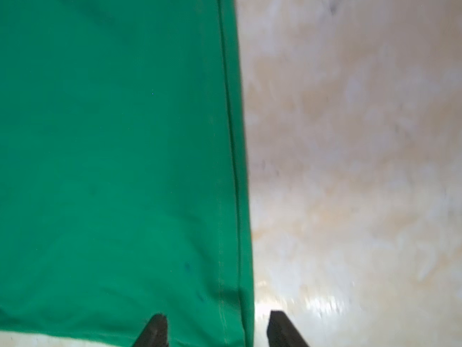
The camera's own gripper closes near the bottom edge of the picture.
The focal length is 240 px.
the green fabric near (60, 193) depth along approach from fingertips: 13.4 centimetres
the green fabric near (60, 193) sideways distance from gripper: 13.9 centimetres left
